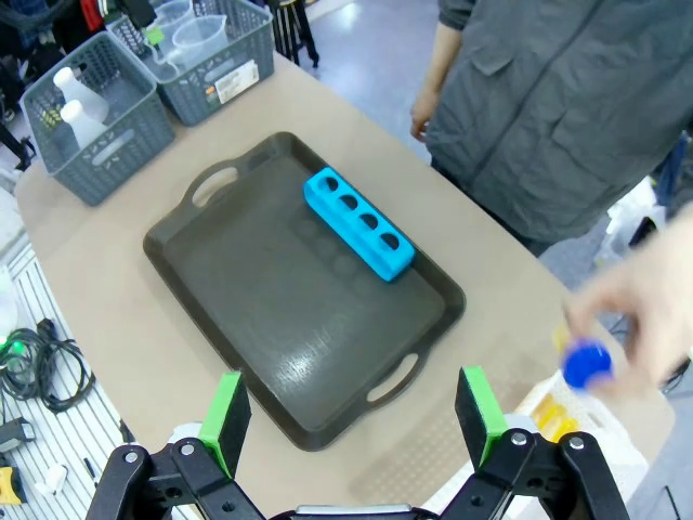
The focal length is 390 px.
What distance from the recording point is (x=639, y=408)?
0.455m

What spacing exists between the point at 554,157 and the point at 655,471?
63.89 inches

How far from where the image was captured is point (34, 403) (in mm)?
585

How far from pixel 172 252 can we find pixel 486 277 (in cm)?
45.8

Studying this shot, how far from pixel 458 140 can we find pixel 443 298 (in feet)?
0.935

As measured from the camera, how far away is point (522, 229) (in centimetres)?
65.0

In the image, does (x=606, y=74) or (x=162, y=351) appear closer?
(x=606, y=74)

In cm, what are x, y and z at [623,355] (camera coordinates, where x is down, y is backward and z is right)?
(13.3, -48.4, 41.8)

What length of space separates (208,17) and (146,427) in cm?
68.4

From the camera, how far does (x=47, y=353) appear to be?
59.8 cm

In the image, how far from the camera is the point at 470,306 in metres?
0.518

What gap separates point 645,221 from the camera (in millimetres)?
1251

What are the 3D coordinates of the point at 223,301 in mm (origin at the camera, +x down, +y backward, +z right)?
(46, -519, -170)

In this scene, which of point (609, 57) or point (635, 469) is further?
point (635, 469)

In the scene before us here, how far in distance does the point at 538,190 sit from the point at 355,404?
408 millimetres

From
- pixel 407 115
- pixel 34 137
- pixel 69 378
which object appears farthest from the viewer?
pixel 407 115

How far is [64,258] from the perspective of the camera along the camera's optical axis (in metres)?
0.549

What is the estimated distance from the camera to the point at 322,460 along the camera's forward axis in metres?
0.452

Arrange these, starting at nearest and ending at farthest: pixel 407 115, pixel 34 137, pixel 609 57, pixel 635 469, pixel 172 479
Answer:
pixel 172 479, pixel 609 57, pixel 635 469, pixel 34 137, pixel 407 115

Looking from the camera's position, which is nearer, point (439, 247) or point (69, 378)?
point (439, 247)

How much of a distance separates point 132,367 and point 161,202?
0.264 meters

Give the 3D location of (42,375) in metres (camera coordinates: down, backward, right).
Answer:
(0.211, -0.585, -0.598)

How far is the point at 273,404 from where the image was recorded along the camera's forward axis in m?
0.463
